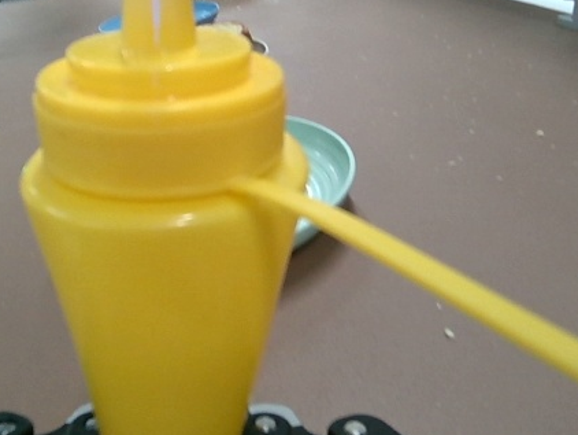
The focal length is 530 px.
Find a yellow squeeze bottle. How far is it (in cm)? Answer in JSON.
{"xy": [160, 110], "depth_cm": 5.9}
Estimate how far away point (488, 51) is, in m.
0.564
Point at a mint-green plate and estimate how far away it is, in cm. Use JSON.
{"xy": [328, 151], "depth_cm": 37.0}
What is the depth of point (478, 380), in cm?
21.1
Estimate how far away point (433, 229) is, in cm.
30.3
